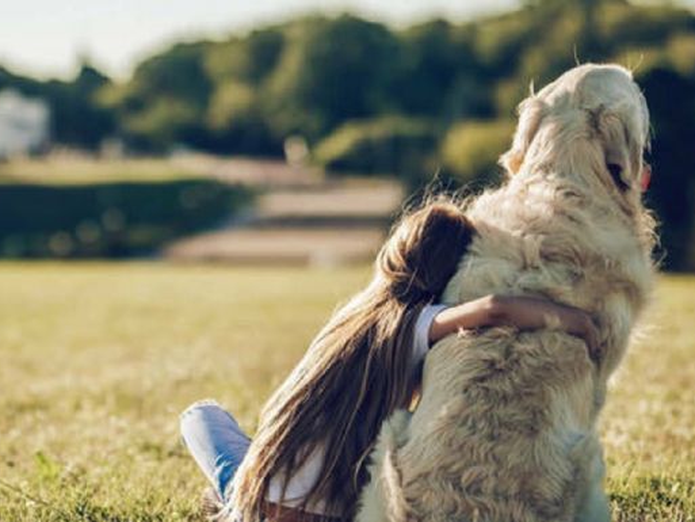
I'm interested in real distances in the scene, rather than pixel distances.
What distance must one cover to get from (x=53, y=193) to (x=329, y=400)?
169 feet

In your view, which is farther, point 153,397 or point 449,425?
point 153,397

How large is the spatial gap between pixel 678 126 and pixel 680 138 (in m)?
0.72

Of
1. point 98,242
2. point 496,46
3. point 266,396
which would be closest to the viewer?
point 266,396

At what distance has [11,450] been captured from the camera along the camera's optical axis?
6.97 metres

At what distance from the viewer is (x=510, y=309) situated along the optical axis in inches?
137

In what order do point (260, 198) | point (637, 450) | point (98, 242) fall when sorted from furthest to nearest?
1. point (260, 198)
2. point (98, 242)
3. point (637, 450)

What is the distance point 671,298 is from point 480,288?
1551 centimetres

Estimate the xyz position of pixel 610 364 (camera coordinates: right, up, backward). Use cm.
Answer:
(89, -35, -371)

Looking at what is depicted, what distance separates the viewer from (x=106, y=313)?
17811 mm

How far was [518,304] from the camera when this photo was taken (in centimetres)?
350

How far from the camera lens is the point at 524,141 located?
3858 millimetres

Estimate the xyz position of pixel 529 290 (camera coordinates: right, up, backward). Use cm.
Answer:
(60, -10, -359)

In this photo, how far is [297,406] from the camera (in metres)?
3.88

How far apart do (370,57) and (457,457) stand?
74.2m

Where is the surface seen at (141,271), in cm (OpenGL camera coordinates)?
(-579, -30, -3049)

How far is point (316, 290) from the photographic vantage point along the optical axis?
2143 cm

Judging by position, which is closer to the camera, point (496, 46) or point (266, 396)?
point (266, 396)

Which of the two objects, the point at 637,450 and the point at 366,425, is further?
the point at 637,450

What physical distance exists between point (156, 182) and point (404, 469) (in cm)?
5791

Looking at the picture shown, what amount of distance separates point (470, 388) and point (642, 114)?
3.76 feet

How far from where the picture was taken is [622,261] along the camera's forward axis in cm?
364

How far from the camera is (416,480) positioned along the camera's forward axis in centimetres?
355
